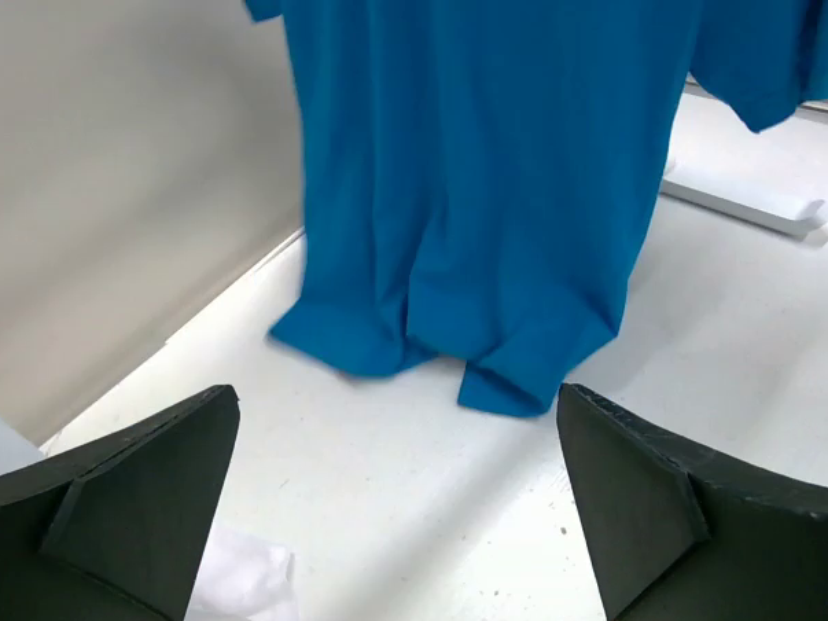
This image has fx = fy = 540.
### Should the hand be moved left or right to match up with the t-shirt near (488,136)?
From what I can see, right.

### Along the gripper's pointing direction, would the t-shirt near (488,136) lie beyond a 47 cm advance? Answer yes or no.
No.

